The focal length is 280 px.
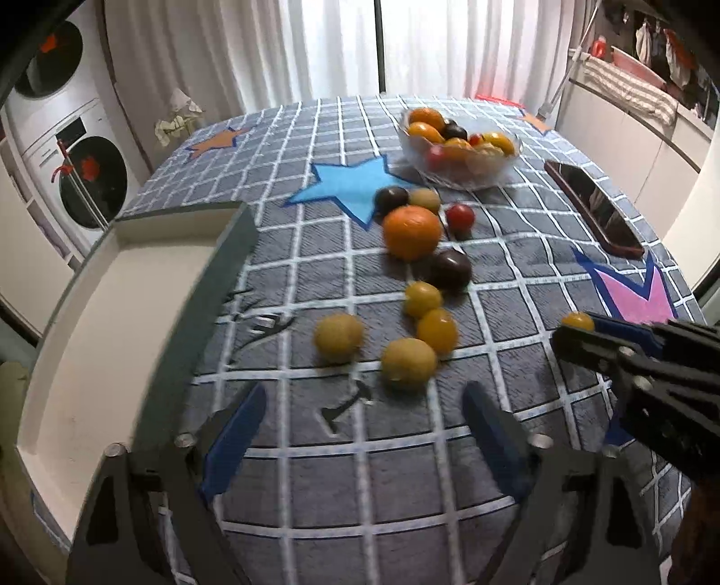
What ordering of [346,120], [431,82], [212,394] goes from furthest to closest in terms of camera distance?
[431,82], [346,120], [212,394]

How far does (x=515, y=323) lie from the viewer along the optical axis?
15.4cm

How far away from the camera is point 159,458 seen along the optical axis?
0.189ft

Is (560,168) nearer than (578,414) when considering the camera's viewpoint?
No

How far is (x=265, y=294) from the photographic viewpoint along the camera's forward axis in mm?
177

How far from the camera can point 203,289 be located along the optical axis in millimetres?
151

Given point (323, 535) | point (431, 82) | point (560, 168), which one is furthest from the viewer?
point (431, 82)

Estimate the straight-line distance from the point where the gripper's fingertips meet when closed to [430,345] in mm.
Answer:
38

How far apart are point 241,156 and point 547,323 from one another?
0.400 meters

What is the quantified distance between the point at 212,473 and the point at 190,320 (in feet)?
0.348

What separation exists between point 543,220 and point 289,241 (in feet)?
0.739

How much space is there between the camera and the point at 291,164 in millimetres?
281

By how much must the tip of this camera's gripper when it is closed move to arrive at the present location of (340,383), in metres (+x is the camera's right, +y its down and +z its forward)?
(-0.011, 0.005, 0.011)

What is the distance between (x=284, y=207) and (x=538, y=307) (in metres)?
0.220

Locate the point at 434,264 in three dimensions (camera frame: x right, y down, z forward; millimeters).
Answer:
(43, -27, 165)

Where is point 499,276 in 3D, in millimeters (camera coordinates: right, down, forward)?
(93, -21, 174)

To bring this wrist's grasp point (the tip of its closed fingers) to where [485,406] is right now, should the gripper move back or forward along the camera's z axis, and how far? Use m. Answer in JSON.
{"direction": "back", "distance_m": 0.040}

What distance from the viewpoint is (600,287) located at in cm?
16.3

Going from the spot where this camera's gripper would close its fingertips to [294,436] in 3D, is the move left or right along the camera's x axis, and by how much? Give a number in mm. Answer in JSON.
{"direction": "left", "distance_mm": 34}

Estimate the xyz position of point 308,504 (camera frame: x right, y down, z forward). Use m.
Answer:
(-0.026, 0.093, 0.106)

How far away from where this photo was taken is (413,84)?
3.682ft

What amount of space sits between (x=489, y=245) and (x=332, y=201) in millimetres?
136

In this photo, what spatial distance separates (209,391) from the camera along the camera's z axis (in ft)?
0.454

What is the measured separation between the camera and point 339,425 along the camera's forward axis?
129 mm

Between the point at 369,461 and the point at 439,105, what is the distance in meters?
0.554

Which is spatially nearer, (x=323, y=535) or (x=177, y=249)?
(x=323, y=535)

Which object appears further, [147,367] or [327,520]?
[147,367]
